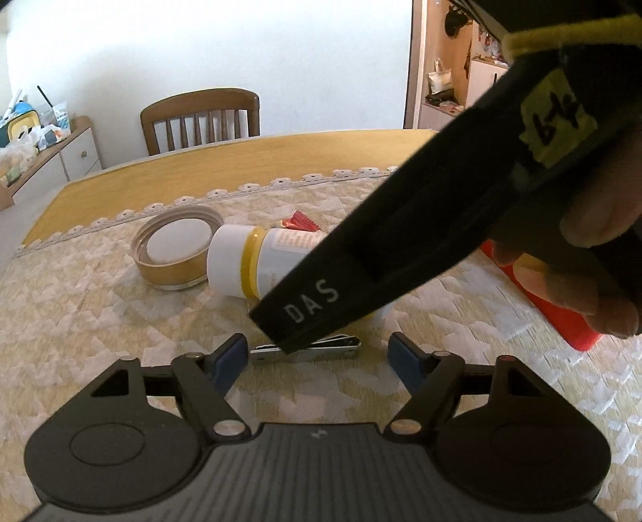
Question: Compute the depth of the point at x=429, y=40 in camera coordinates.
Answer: 213.2 centimetres

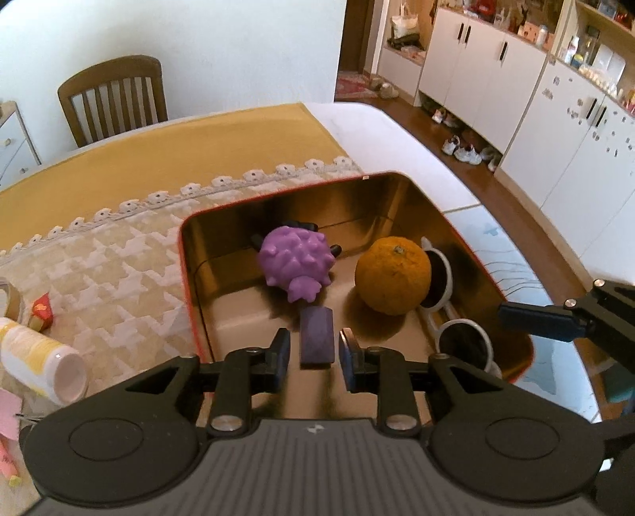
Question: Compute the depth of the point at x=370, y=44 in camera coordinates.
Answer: 224.2 centimetres

